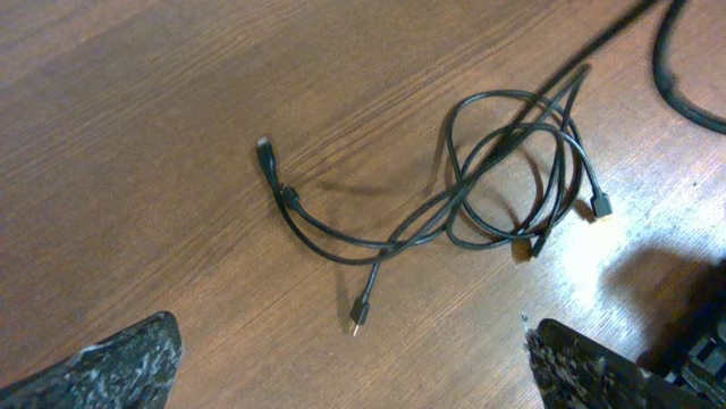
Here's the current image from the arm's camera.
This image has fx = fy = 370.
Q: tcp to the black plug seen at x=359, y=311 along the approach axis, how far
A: 18.3 cm
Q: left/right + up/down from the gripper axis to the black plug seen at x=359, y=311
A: 0.4 cm left, 15.8 cm down
